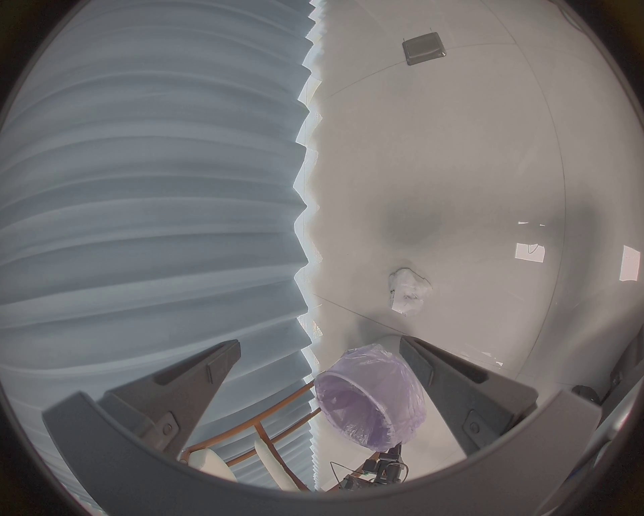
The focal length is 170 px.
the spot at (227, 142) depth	40.5 cm
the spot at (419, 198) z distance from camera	35.7 cm
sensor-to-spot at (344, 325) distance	61.4 cm
